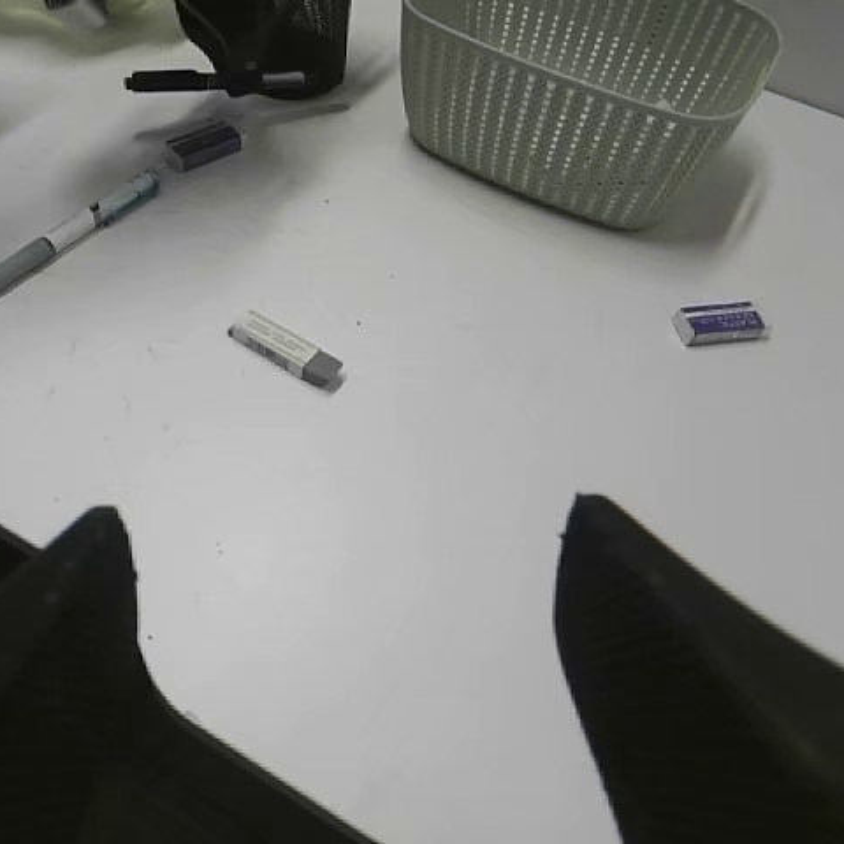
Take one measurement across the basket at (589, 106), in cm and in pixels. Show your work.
Actual span ~ 19.1 cm
Opposite edges: (407, 114), (744, 114)
Span in the image = 744 - 407 = 337 px
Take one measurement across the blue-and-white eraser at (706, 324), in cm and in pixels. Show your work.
Actual span ~ 4.6 cm
Opposite edges: (676, 327), (762, 319)
Span in the image = sqrt((762 - 676)**2 + (327 - 319)**2) = 86 px
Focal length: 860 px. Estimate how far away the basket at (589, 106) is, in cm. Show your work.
Distance from the camera = focal length * actual span / span in the image = 860 * 19.1 / 337 = 48.7 cm
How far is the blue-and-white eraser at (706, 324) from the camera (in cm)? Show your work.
Distance from the camera = focal length * actual span / span in the image = 860 * 4.6 / 86 = 46.0 cm
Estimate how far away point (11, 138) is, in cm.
52.4
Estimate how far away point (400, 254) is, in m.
0.491
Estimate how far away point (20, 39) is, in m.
0.586
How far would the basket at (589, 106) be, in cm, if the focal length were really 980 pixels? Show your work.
Distance from the camera = focal length * actual span / span in the image = 980 * 19.1 / 337 = 55.5 cm
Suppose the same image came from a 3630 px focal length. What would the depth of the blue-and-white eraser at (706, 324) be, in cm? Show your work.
Distance from the camera = focal length * actual span / span in the image = 3630 * 4.6 / 86 = 194.2 cm
